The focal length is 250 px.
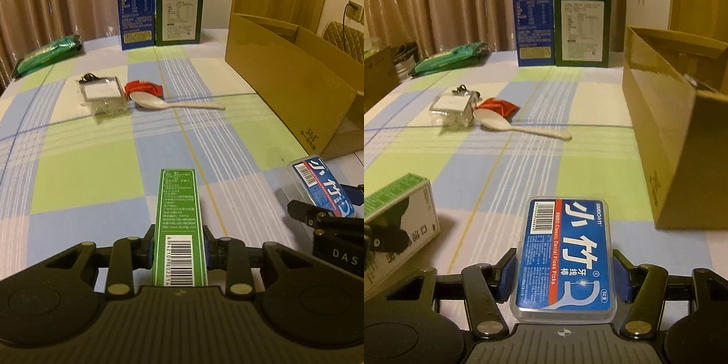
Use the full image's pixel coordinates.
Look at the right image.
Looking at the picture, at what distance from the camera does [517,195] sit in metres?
0.260

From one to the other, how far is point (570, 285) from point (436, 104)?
36.5 centimetres

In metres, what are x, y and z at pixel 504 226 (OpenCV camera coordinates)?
(-0.038, 0.041, 0.229)

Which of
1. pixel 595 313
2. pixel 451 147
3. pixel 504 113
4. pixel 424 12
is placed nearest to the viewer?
pixel 595 313

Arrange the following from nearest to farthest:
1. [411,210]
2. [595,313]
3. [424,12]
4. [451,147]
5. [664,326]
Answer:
[595,313] < [664,326] < [411,210] < [451,147] < [424,12]

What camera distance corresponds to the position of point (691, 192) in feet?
0.574

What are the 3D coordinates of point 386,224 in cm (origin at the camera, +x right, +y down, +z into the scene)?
(-12.0, 3.0, 16.1)

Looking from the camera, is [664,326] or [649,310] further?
[664,326]

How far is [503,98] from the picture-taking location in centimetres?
44.6

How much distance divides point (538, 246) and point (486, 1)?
1610mm

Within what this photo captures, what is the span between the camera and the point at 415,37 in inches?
53.95

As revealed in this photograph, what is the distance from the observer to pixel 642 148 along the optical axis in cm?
28.4

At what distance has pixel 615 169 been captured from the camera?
0.280 m

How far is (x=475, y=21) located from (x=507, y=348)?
172.0 centimetres

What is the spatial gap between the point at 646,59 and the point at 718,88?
295 millimetres

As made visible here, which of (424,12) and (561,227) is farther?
(424,12)

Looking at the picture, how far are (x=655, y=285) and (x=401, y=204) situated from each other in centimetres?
17.9

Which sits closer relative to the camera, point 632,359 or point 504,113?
point 632,359

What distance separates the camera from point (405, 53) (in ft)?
4.177

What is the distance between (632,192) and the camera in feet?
0.823

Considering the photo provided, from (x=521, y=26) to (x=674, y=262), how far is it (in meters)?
0.567

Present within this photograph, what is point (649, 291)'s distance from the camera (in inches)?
2.89

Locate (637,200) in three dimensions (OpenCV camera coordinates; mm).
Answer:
(91, 18, 242)
